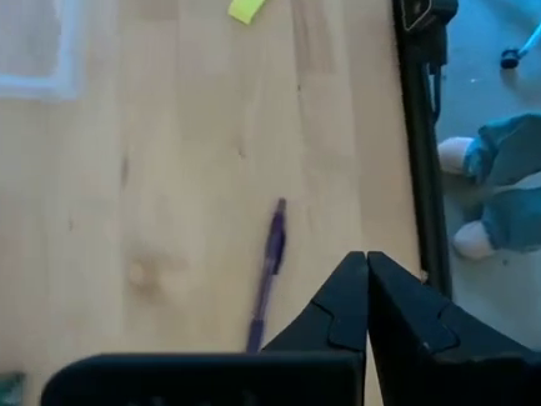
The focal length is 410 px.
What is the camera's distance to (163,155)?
0.332 m

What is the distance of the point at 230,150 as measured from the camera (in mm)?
338

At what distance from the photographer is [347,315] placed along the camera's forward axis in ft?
0.226

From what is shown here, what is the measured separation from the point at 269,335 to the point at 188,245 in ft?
0.312

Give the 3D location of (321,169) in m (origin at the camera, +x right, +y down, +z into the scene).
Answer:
(0.045, -0.029, 0.345)

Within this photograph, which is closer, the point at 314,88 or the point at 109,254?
the point at 109,254

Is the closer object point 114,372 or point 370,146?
point 114,372

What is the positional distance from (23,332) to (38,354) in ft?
0.060

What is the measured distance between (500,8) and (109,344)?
1.631 metres

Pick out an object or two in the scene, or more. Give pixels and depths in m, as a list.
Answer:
- purple pen [269,269]: 0.324 m

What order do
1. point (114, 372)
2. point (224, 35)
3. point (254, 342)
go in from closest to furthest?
point (114, 372)
point (254, 342)
point (224, 35)

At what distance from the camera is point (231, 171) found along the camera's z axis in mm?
336

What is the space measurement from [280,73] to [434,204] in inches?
7.03

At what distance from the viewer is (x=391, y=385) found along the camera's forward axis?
0.073m

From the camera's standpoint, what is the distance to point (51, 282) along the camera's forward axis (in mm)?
313

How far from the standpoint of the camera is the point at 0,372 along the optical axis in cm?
30.3

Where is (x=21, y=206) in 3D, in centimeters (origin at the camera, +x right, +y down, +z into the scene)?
(-17.9, 0.3, 31.8)

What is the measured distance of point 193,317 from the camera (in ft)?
1.046
